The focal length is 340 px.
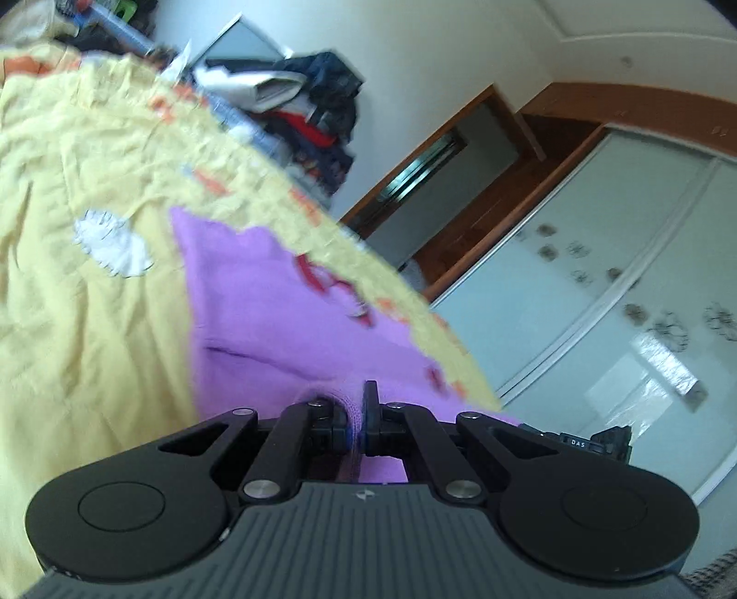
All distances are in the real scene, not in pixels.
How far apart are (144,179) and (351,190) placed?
2.480 metres

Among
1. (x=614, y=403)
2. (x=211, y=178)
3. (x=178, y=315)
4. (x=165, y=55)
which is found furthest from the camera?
(x=614, y=403)

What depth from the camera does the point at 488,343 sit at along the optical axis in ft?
4.851

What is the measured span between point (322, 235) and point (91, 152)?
50.0 centimetres

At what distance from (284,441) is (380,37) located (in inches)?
110.89

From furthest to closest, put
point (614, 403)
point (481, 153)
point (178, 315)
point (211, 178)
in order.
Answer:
point (481, 153) → point (614, 403) → point (211, 178) → point (178, 315)

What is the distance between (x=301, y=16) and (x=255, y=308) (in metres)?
2.665

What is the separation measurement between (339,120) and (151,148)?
1858 mm

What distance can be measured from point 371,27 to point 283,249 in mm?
2535

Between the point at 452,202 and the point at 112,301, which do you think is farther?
the point at 452,202

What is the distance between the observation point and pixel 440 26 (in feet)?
6.457

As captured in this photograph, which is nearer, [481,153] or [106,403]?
[106,403]

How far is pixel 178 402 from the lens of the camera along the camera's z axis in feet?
0.521

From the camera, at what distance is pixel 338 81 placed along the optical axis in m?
1.874

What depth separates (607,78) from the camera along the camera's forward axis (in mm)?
1652

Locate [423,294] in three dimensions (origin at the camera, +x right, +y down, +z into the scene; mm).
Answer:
(344, -89, 1952)

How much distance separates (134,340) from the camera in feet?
0.515

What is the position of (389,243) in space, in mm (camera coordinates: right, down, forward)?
(334, -842, 4285)

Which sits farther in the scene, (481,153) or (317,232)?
(481,153)

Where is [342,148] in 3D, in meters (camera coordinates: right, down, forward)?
(-0.145, -1.096, 2.151)

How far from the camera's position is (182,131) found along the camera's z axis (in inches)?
16.70

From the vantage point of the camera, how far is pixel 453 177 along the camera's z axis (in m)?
3.262

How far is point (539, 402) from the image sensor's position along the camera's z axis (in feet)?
3.605
